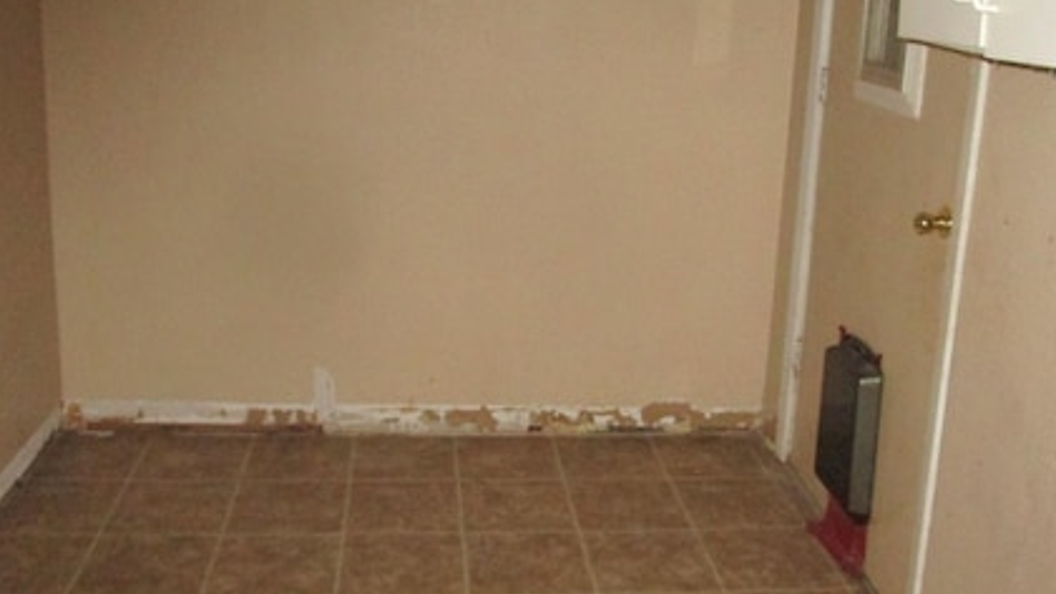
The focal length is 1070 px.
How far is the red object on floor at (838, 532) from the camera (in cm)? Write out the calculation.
Edges: (809, 523), (864, 568)
Actual size ≈ 17.6 cm
Size in the image = √((864 - 809)² + (568 - 523)²) = 71 px
Distance from the camera = focal length × actual size / size in the image = 1070 × 17.6 / 71 = 265.2 cm
